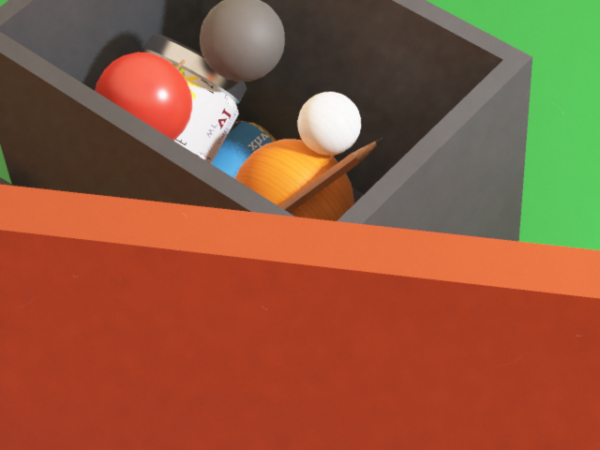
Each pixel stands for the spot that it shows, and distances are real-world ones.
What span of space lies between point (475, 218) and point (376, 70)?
127 millimetres

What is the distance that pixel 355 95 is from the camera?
1.19 meters

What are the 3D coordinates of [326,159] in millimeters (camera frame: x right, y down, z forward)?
(17, -43, 1112)

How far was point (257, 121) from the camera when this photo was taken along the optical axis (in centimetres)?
130.8

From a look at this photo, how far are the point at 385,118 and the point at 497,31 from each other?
231 mm

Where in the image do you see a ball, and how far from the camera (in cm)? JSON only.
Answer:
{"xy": [329, 123], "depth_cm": 108.6}

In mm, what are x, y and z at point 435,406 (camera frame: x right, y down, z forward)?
(50, 67, 627)

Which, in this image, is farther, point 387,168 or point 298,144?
point 387,168

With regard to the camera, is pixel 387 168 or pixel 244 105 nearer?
pixel 387 168

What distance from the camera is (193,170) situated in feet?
3.31

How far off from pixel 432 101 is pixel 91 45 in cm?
24.2

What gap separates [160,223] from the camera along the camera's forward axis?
58.8 centimetres

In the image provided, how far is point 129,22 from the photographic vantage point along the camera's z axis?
1.20 metres

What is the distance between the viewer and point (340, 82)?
1.19 meters

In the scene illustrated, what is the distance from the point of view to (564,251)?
0.57 metres

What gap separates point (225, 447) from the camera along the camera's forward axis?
679 mm

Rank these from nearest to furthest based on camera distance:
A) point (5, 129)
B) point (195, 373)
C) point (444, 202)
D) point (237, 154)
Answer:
point (195, 373), point (444, 202), point (5, 129), point (237, 154)

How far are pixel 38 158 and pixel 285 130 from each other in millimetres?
219
